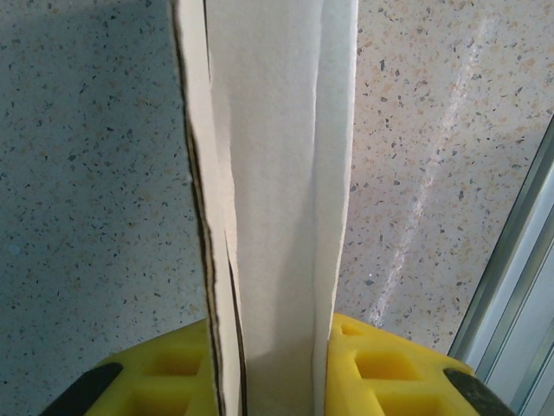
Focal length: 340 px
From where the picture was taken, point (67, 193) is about 20.2 cm away.
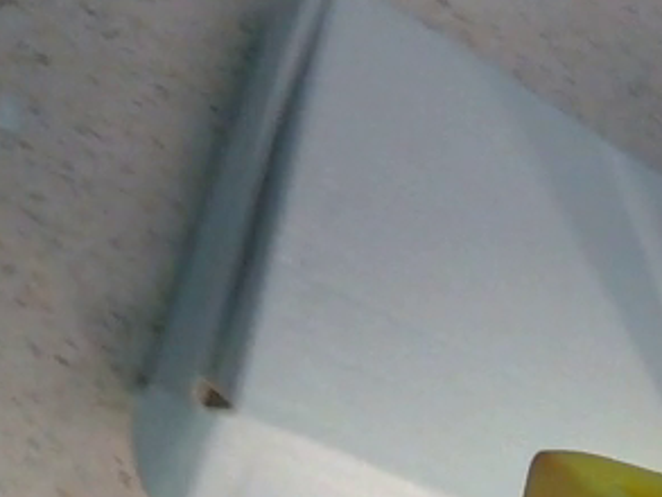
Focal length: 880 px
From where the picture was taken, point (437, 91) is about 26.3 cm away.
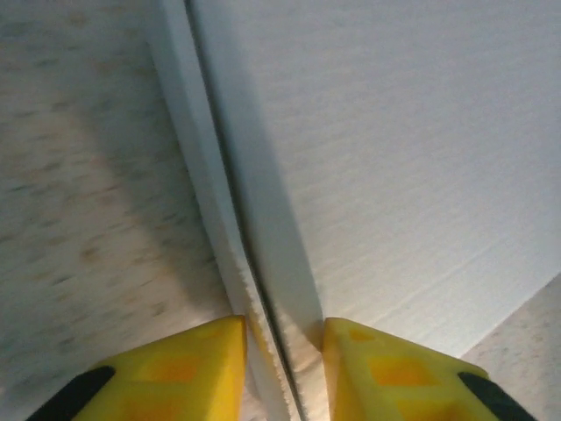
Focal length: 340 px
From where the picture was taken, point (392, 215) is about 13.4 cm away.
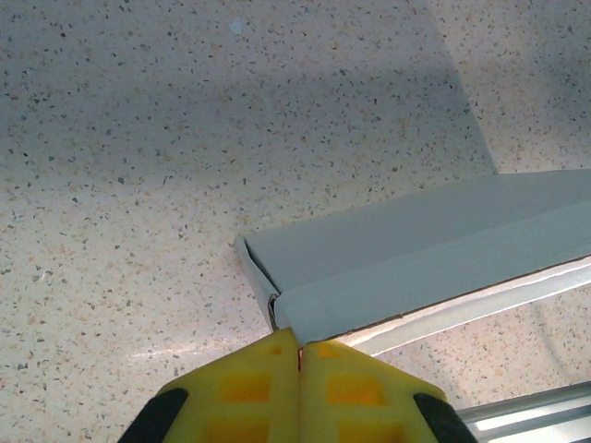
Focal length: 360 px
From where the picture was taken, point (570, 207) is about 14.7 cm away.
